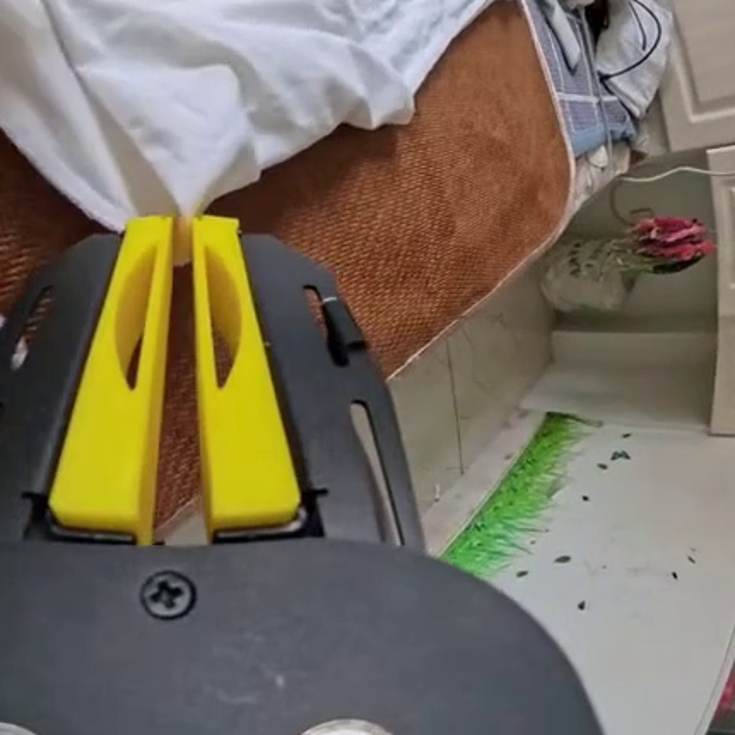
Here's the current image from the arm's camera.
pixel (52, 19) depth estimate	17.3 cm
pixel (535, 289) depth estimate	246.3 cm
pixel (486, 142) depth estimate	60.0 cm
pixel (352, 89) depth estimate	34.8 cm
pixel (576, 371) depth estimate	268.9 cm
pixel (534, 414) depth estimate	240.3 cm
